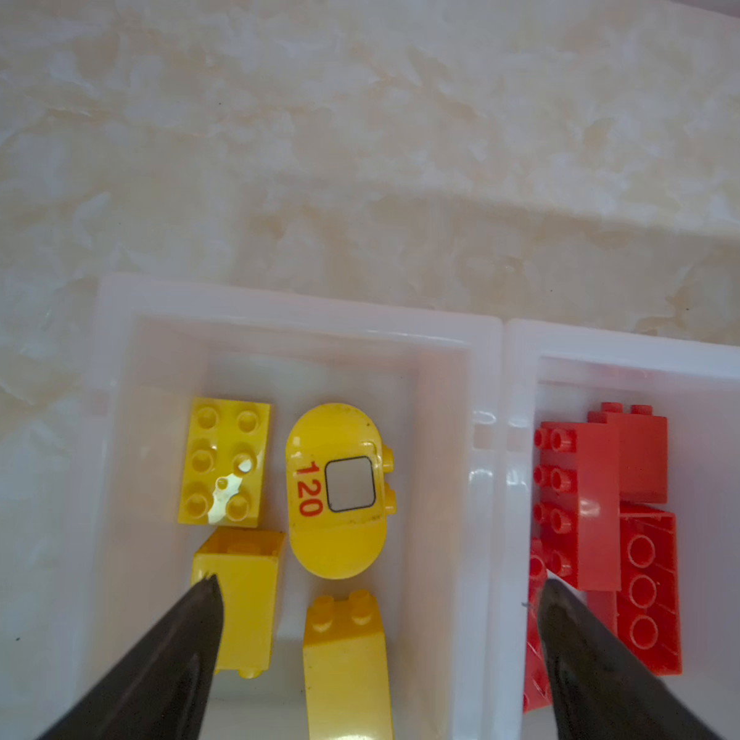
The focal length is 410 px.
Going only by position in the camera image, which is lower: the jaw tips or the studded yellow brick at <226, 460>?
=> The jaw tips.
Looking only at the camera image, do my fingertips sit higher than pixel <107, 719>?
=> Yes.
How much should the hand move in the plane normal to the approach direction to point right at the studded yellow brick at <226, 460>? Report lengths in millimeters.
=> Left by 62 mm; down by 24 mm.
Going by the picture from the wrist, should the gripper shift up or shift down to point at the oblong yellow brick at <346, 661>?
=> Down.
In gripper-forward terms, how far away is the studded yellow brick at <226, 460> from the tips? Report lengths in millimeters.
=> 77 mm.
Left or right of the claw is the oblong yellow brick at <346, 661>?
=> Left.
